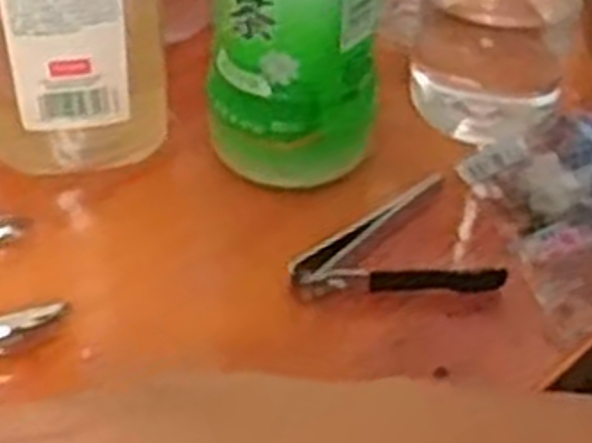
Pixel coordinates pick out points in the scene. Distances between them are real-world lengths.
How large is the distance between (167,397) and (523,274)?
0.587ft

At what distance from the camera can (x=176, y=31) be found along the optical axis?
1.772 ft

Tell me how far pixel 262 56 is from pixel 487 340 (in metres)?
0.133

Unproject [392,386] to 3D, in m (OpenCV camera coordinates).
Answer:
(0.026, 0.045, 0.344)

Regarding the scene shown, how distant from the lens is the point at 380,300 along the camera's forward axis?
0.476 m

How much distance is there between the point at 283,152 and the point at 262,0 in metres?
0.072

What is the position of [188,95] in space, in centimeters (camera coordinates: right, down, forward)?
(-4.6, -5.4, 53.3)

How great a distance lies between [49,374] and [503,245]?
0.176m

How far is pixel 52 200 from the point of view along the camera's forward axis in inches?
19.81

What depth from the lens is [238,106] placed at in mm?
476

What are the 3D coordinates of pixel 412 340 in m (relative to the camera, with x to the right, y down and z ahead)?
(0.043, 0.044, 0.466)

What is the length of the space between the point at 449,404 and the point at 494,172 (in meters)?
0.183

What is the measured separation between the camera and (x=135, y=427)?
334mm

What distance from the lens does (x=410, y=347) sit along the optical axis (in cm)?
46.4

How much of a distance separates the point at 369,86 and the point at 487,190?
6.3 centimetres

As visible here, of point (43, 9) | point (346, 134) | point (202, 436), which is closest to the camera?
point (202, 436)

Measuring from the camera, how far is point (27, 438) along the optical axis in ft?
1.122

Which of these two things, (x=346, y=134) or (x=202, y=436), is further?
(x=346, y=134)

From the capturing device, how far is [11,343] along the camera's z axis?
446mm

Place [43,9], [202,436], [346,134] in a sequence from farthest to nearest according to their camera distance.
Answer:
[346,134] → [43,9] → [202,436]

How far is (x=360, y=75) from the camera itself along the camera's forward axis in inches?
18.80

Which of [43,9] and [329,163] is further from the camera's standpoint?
[329,163]
